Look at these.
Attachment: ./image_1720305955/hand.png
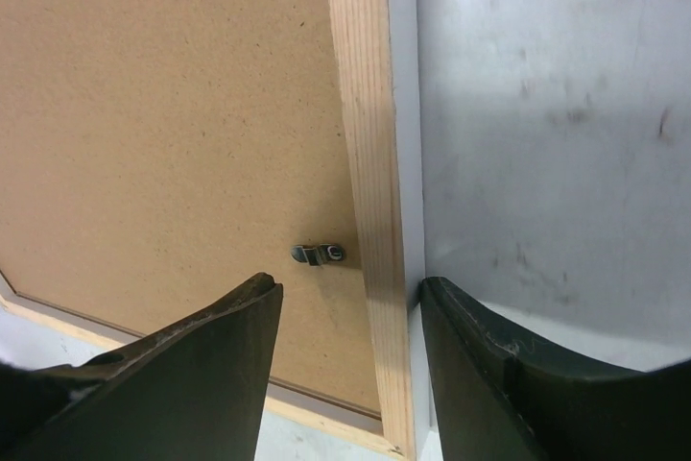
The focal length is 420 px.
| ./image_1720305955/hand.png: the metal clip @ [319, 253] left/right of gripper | left |
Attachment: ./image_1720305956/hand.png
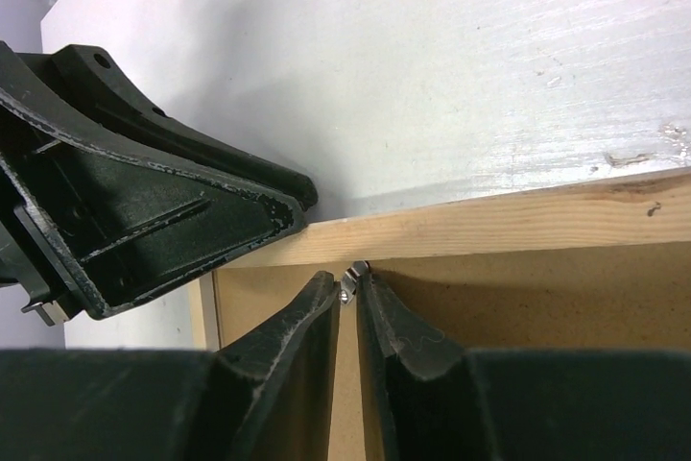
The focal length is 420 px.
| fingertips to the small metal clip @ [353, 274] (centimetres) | 0.3 |
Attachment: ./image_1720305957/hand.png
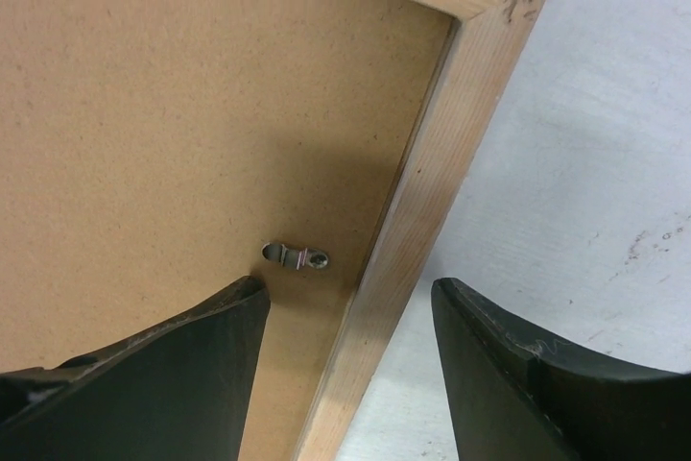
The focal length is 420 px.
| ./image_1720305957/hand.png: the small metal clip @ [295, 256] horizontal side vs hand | left |
